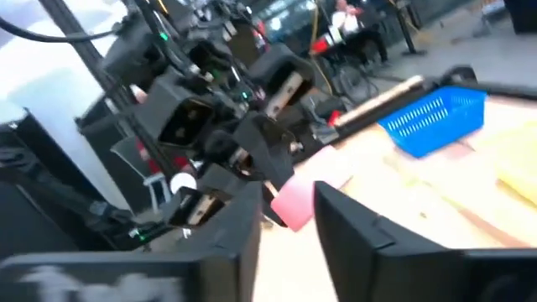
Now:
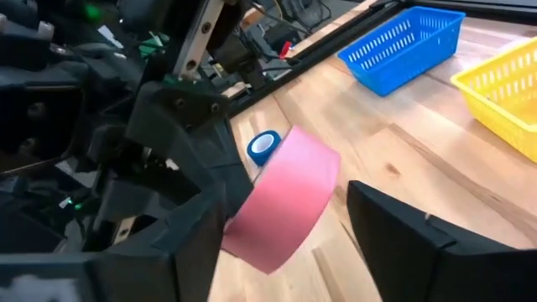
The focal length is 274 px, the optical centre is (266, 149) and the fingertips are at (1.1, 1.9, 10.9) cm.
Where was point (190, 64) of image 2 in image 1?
[275, 108]
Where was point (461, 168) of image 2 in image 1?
[483, 216]
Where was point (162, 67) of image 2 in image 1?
[259, 107]
